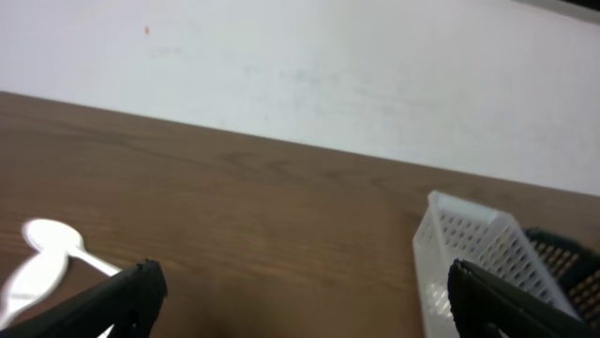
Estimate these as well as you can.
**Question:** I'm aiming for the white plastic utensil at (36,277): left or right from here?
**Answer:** Easy: left.

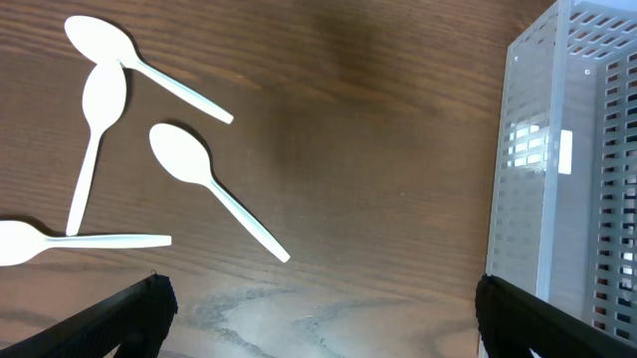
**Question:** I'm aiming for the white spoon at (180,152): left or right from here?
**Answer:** Easy: left.

